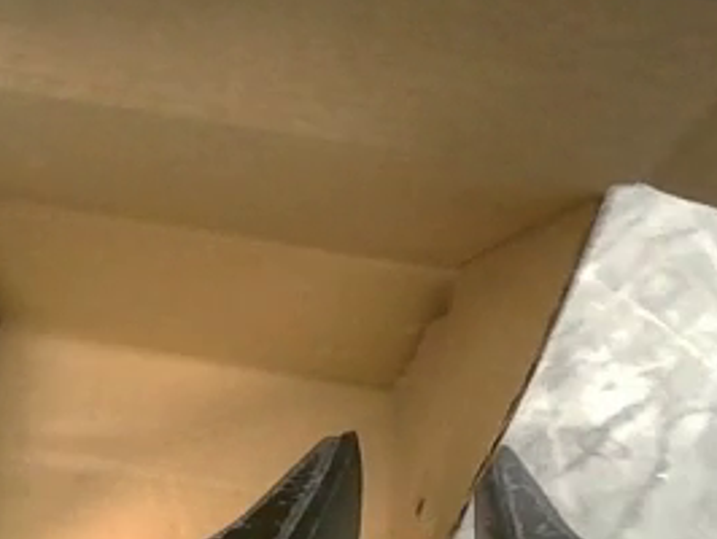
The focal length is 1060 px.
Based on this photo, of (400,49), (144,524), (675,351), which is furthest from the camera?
(675,351)

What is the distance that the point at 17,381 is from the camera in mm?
246

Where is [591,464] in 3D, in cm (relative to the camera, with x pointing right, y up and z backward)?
(6.3, -5.2, -27.7)

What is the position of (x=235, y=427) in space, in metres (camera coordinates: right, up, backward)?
(-0.028, -0.036, -0.243)

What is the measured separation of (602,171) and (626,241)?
0.221m

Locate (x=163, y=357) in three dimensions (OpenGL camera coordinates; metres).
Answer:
(-0.044, -0.020, -0.247)

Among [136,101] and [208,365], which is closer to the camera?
[136,101]

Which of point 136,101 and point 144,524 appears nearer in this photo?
point 136,101

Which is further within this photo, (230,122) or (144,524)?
(144,524)

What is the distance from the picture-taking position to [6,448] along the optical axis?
0.797 feet

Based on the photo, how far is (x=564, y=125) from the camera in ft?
0.318

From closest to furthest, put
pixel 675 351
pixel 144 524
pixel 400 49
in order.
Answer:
pixel 400 49 → pixel 144 524 → pixel 675 351

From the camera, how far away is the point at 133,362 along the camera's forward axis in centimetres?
24.7

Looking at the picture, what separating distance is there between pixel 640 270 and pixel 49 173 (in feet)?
0.698

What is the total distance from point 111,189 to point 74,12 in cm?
5.1

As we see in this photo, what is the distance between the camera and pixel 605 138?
0.320ft

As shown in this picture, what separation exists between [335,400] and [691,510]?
0.104 metres

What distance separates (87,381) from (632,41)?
0.188 m

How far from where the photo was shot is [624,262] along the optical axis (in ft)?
1.027

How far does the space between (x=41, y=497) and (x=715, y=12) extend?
0.202 metres

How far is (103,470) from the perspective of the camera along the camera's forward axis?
0.792 feet

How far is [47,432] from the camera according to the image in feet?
0.800

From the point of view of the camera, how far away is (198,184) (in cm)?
13.3
